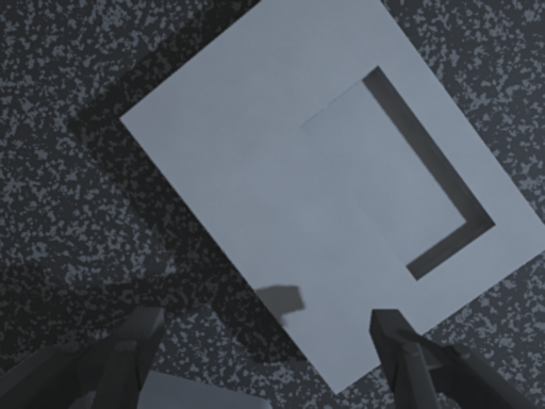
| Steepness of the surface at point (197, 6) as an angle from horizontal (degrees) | 0 |
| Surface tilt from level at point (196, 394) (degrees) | 90 |
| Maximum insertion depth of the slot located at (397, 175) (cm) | 0.7 |
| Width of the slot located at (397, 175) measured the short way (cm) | 4.0 |
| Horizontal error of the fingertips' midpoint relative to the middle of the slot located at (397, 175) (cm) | 7.4 |
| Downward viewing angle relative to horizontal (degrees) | 85 |
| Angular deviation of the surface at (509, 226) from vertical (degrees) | 90 |
